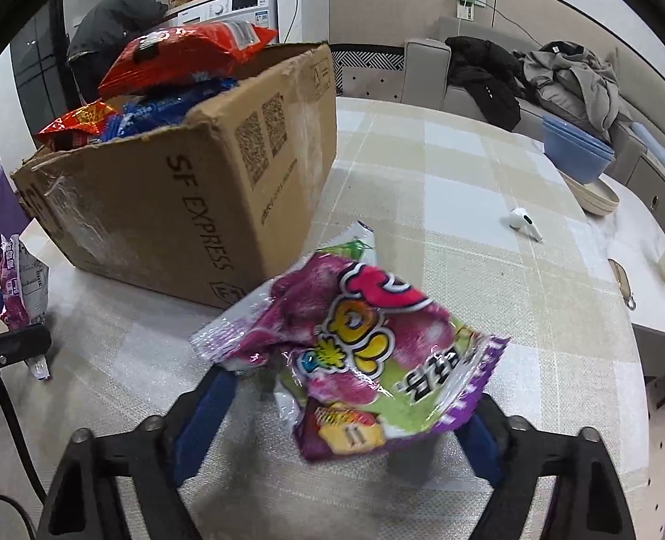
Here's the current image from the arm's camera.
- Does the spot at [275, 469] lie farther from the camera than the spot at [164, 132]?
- yes
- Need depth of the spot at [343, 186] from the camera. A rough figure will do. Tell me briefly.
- Roughly 0.22 m from the viewpoint.
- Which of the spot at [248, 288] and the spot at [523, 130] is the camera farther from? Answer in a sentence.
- The spot at [523, 130] is more distant.
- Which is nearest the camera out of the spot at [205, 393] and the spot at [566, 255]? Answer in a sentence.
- The spot at [205, 393] is nearer.
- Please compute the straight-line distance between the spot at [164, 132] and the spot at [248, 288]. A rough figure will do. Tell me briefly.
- Somewhere around 0.08 m.
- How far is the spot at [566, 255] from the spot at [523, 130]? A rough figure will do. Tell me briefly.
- approx 1.28 m
